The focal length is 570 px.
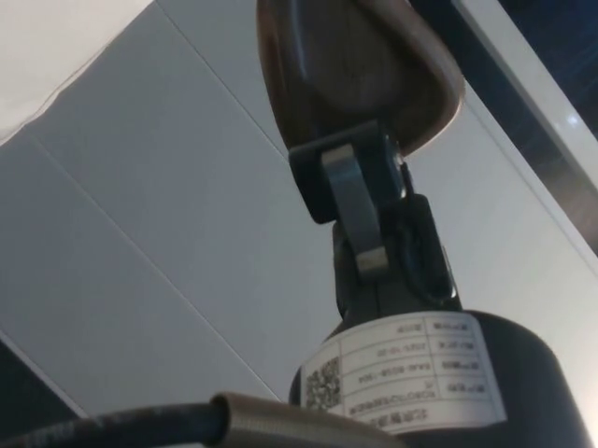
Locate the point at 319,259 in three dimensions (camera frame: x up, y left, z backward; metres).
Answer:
(-0.062, -0.044, -1.364)

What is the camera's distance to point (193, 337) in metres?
1.461

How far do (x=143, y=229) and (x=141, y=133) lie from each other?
0.231 metres

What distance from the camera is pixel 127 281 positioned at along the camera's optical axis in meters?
1.427

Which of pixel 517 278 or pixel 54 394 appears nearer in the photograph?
pixel 517 278

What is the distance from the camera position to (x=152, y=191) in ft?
4.432

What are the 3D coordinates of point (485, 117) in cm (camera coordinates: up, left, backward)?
(24.6, -38.8, -120.1)

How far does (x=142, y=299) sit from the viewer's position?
4.721ft

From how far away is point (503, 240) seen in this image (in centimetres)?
128.2

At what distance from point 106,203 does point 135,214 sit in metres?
0.069

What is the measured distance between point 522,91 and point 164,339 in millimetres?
1080

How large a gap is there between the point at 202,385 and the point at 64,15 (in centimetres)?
115.4

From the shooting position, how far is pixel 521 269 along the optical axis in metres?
1.302

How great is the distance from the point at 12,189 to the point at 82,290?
0.294 meters

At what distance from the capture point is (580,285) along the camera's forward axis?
1.301 m

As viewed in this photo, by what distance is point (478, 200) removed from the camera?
4.119 ft

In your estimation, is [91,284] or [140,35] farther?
[91,284]

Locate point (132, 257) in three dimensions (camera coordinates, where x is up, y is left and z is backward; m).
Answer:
(-0.057, 0.416, -1.407)

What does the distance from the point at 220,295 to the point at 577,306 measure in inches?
33.26

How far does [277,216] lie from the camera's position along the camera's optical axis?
134.0 cm

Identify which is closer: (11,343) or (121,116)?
(121,116)
